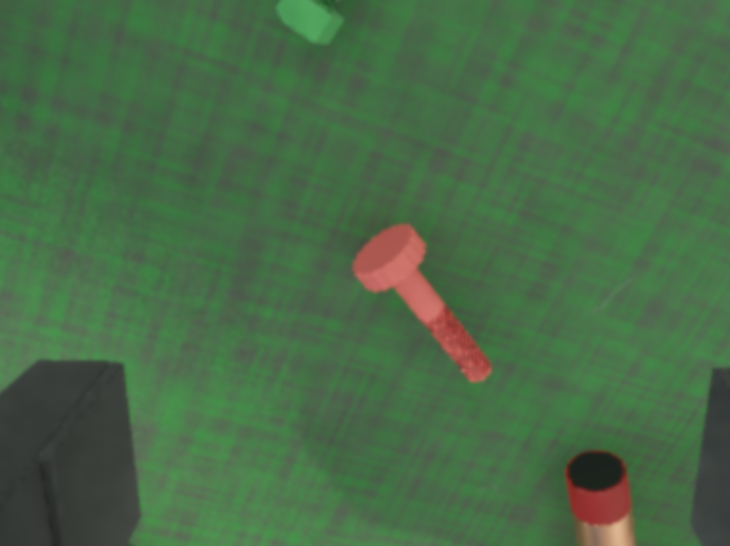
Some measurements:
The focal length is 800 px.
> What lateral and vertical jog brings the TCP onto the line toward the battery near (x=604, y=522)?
In the wrist camera view, aligning the jaws with the battery near (x=604, y=522) takes a move of 45 mm to the right and 67 mm down.
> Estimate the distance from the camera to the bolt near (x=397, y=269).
From the viewpoint of this photo, the bolt near (x=397, y=269) is 152 mm away.
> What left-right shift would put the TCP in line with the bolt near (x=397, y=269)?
The lateral move that lines the hand up with the bolt near (x=397, y=269) is 3 mm to the left.
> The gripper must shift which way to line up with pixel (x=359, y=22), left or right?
In the photo, pixel (x=359, y=22) is found to the left of the gripper.
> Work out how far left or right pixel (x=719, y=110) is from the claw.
The side-to-side move that centers the gripper on pixel (x=719, y=110) is 61 mm to the right.
